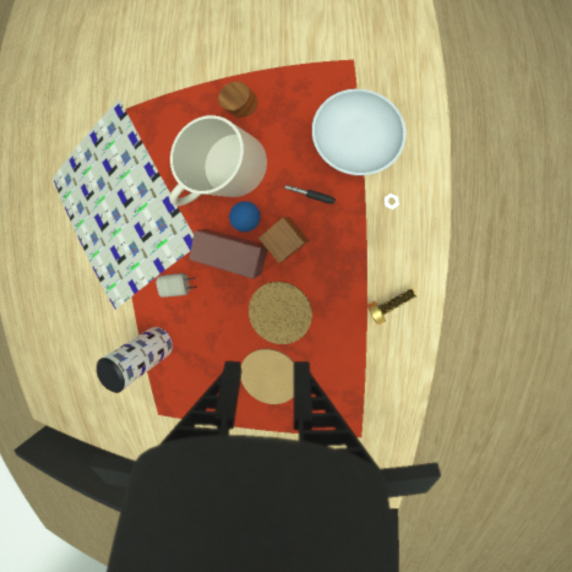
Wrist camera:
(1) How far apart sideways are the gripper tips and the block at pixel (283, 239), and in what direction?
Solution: right: 0.2 cm
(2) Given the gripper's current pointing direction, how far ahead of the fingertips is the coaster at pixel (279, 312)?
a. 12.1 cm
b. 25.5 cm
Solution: b. 25.5 cm
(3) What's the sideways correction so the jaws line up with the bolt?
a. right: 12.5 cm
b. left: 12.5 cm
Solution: a. right: 12.5 cm
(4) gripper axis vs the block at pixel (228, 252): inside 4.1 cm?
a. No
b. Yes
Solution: a. No
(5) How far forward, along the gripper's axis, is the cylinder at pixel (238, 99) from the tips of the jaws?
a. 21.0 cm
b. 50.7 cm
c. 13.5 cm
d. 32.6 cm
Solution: d. 32.6 cm
